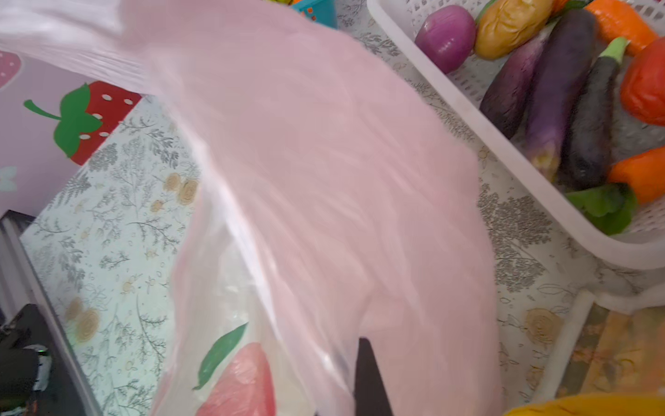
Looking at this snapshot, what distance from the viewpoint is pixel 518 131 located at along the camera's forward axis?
30.7 centimetres

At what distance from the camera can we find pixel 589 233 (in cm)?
18.9

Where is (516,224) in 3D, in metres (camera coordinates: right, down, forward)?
(0.183, 0.015, 0.300)

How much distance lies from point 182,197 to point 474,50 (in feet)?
1.422

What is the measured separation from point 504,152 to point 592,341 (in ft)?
0.545

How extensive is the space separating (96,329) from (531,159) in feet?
1.800

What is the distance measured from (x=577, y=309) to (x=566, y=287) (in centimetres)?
1.7

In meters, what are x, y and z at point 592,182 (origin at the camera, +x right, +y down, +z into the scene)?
(0.226, -0.021, 0.255)

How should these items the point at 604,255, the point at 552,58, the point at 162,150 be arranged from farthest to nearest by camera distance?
1. the point at 162,150
2. the point at 552,58
3. the point at 604,255

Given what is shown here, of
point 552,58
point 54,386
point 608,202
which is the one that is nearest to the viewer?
point 608,202

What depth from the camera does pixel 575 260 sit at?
0.274 m

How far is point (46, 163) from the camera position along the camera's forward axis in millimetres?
603

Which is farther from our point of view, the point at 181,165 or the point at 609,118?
the point at 181,165

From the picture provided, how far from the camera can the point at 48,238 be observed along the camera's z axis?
21.37 inches

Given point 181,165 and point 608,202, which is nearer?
point 608,202

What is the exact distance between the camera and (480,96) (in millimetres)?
344

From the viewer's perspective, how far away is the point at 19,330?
47.6 cm

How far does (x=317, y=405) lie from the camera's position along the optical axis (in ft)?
0.237

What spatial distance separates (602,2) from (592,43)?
5.7cm

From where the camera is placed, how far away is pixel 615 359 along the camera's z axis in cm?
21.2

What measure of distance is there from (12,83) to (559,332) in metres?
0.791

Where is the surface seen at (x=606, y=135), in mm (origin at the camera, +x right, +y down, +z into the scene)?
(245, -60, 259)

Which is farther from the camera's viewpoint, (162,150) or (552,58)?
(162,150)
